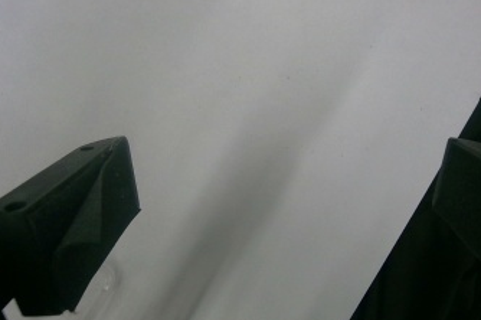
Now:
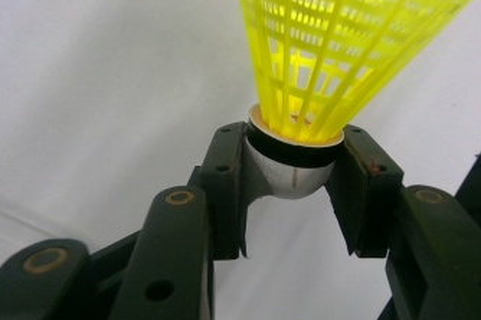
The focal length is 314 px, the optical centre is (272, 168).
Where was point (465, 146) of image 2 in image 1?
[438, 136]
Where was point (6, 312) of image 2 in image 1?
on the gripper
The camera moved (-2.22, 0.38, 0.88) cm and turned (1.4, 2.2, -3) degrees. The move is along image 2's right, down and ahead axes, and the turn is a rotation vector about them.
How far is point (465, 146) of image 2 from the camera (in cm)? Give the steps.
Same point in image 1: (438, 136)
Lens distortion: small
With the camera's turn undone = (438, 136) rotated by (-1.4, -2.2, 3) degrees = (424, 153)
Disparity in x = 424 - 465 = -41 px
Pixels from centre = 424 - 272 = 152 px
Depth = (focal length × move right - pixels from centre × move ahead) / disparity = (314 × (-2.22) - 152 × 0.88) / (-41) = (-697.08 - 133.76) / (-41) = -830.84 / (-41) = 20.3 cm
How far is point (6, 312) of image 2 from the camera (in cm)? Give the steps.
Same point in image 1: it moves with the camera, so can't triangulate
Depth ≈ 4.6 cm
